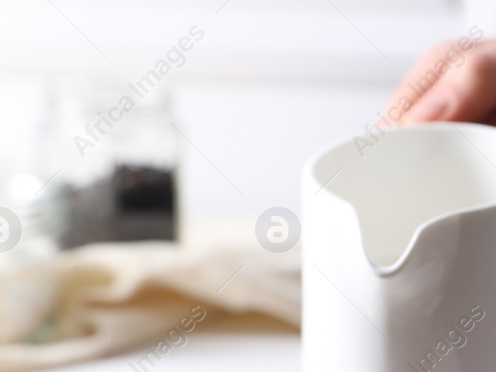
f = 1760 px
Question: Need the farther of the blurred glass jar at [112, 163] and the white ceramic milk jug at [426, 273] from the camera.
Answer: The blurred glass jar.

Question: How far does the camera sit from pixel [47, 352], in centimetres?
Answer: Approx. 84.6 cm.

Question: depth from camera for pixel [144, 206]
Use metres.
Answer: Approx. 0.931 m.

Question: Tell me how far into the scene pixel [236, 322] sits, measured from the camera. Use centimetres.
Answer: Approx. 93.8 cm.

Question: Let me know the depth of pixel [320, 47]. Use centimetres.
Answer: Approx. 103.4 cm.

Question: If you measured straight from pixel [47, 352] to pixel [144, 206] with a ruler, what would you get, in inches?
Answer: Approx. 4.7 in.

